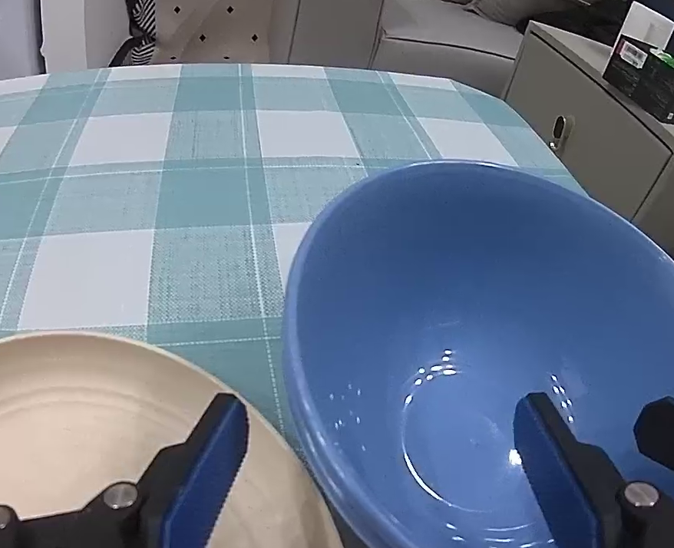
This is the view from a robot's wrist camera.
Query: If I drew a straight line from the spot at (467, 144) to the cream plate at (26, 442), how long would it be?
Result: 0.401m
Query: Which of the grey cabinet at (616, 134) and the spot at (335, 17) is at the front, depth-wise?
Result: the grey cabinet at (616, 134)
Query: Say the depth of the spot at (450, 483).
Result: 0.171m
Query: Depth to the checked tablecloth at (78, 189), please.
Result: 0.292m
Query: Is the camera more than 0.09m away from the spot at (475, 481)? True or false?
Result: true
